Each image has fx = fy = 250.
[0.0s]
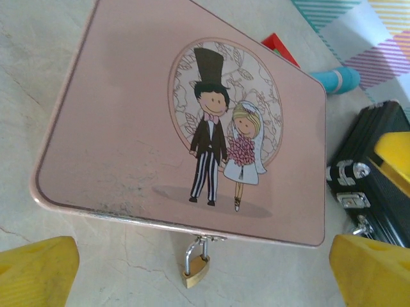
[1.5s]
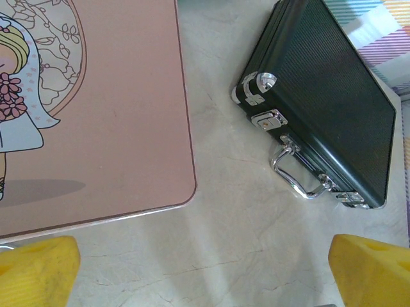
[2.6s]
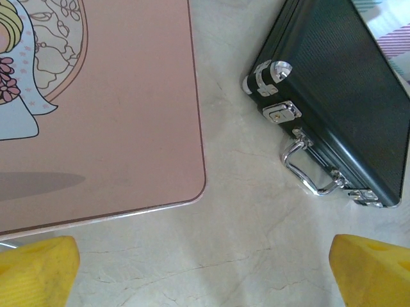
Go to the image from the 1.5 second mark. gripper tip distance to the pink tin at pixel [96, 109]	100 millimetres
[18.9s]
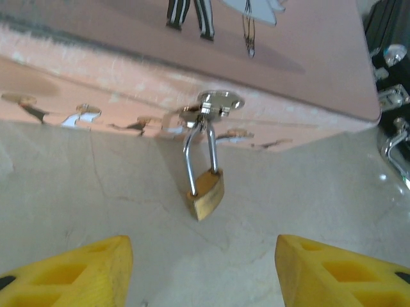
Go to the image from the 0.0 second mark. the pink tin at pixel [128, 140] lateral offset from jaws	left by 45 millimetres
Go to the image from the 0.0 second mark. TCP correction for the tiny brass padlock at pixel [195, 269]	left by 6 millimetres / down by 124 millimetres
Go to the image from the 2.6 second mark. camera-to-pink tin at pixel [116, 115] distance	133 millimetres
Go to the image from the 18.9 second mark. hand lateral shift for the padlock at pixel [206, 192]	right by 3 millimetres
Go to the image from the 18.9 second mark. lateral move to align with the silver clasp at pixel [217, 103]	right by 7 millimetres
